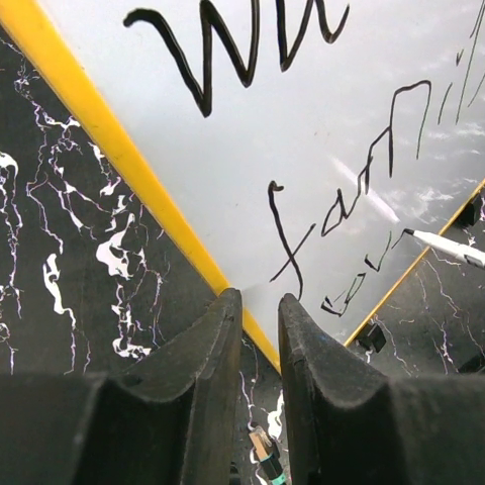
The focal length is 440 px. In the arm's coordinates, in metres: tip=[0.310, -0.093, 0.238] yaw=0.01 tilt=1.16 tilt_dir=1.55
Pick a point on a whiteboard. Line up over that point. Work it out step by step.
Whiteboard: at (318, 115)
Spot straight below the gripper: (253, 311)
Offset right in the image ≈ 0.018 m
Offset up in the image ≈ 0.054 m
Image right, in the arm's axes = (cos(yaw), sin(yaw)) = (cos(0.01), sin(0.01)) = (1.000, 0.010)
Image up, in the arm's axes = (-sin(yaw), cos(yaw)) = (-0.010, 1.000)
Move = offset right * image right + offset up * image up = 0.018 * (1.000, 0.010) + 0.054 * (-0.010, 1.000) = (0.017, 0.054) m
New position = tip + move = (0.310, -0.093) + (0.017, 0.054) = (0.327, -0.039) m
Length of the move = sqrt(0.017^2 + 0.054^2) = 0.057 m
Already lined up (within 0.02 m)? 0.057 >= 0.02, so no
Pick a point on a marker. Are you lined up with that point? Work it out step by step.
Marker: at (467, 255)
Spot straight below the gripper: (253, 311)
Offset right in the image ≈ 0.135 m
Offset up in the image ≈ 0.045 m
Image right, in the arm's axes = (cos(yaw), sin(yaw)) = (cos(0.01), sin(0.01)) = (1.000, 0.010)
Image up, in the arm's axes = (-sin(yaw), cos(yaw)) = (-0.010, 1.000)
Move = offset right * image right + offset up * image up = 0.135 * (1.000, 0.010) + 0.045 * (-0.010, 1.000) = (0.135, 0.046) m
New position = tip + move = (0.310, -0.093) + (0.135, 0.046) = (0.445, -0.047) m
Length of the move = sqrt(0.135^2 + 0.046^2) = 0.143 m
Lined up (within 0.02 m)? 0.143 >= 0.02, so no
